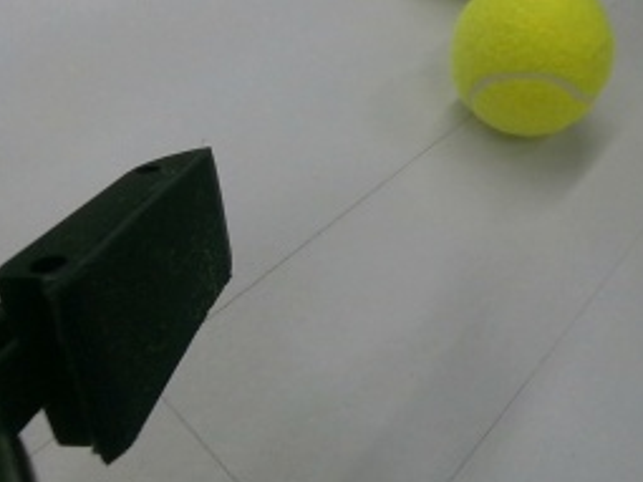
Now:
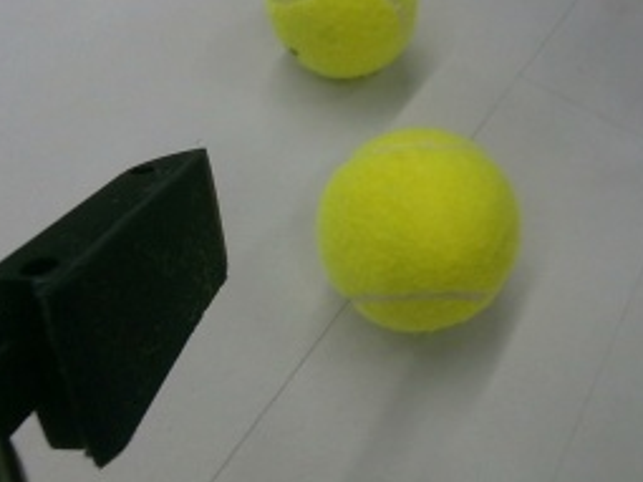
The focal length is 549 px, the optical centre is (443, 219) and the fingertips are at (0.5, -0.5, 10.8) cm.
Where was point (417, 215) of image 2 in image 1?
[538, 7]
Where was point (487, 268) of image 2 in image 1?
[587, 64]
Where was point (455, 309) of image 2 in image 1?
[555, 98]
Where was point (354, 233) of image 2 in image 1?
[487, 24]
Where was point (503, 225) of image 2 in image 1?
[603, 35]
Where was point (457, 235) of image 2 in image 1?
[569, 28]
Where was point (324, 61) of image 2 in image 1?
out of view
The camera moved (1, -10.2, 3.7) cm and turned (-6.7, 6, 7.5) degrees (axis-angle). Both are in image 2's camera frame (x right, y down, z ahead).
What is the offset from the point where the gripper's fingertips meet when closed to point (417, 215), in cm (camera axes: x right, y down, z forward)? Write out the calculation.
In image 1: (538, 7)
Lens distortion: small
With the camera's turn undone = (538, 7) rotated by (6.7, -6, -7.5) degrees = (449, -75)
Shift in y = -75 - 215 = -290 px
Pixels from centre = -75 - 219 = -294 px
Depth = (focal length * move down - pixels from centre * move ahead) / shift = (549 * (-10.2) - (-294) * 3.7) / (-290) = (-5599.8 - (-1087.8)) / (-290) = -4512 / (-290) = 15.6 cm
Right of the camera = (x - centre x) * depth / focal length = (417 - 443) * 15.6 / 549 = -0.7 cm
Down from the camera = (y - centre y) * depth / focal length = (215 - 219) * 15.6 / 549 = -0.1 cm
Offset = (right, down, depth) - fingertips = (-0.7, -0.1, 15.6) - (0.5, -0.5, 10.8) = (-1.2, 0.4, 4.8) cm
Between the fingers? no
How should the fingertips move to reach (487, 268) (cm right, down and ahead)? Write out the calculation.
In image 1: (587, 64)
Lens distortion: small
With the camera's turn undone = (587, 64) rotated by (6.7, -6, -7.5) degrees = (506, -18)
Shift in y = -18 - 268 = -286 px
Pixels from centre = -18 - 219 = -237 px
Depth = (focal length * move down - pixels from centre * move ahead) / shift = (549 * (-10.2) - (-237) * 3.7) / (-286) = (-5599.8 - (-876.9)) / (-286) = -4722.9 / (-286) = 16.5 cm
Right of the camera = (x - centre x) * depth / focal length = (487 - 443) * 16.5 / 549 = 1.3 cm
Down from the camera = (y - centre y) * depth / focal length = (268 - 219) * 16.5 / 549 = 1.5 cm
Offset = (right, down, depth) - fingertips = (1.3, 1.5, 16.5) - (0.5, -0.5, 10.8) = (0.8, 2.0, 5.7) cm
Between the fingers? no
